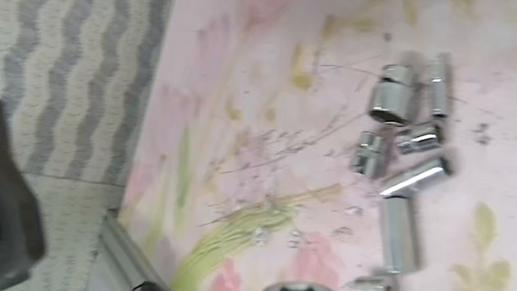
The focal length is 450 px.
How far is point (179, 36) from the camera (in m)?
0.63
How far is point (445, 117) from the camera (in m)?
0.30
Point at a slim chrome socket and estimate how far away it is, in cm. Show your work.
Position in the image: (431, 172)
Opposite edges: (380, 194), (449, 164)
Span in the image = sqrt((449 - 380)**2 + (194 - 164)**2) = 75 px
Real span ~ 5.0 cm
Depth = focal length * real span / span in the image = 450 * 5.0 / 75 = 30.0 cm
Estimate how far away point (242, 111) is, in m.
0.48
